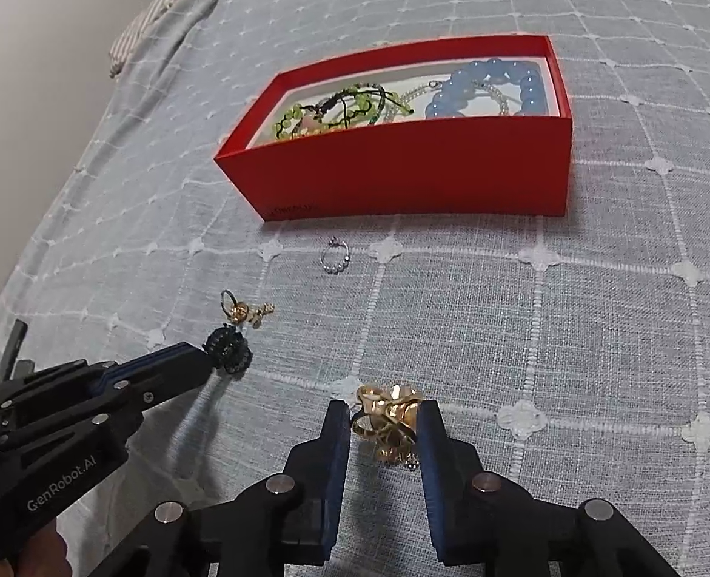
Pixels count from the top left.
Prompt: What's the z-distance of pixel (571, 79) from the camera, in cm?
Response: 20.7 centimeters

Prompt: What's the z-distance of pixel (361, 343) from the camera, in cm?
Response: 16.1 centimeters

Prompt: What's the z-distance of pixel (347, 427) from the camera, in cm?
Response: 10.6 centimeters

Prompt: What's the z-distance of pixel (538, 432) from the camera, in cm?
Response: 11.1 centimeters

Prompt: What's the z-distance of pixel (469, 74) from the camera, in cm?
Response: 17.2 centimeters

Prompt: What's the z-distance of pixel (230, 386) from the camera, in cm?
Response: 17.7 centimeters

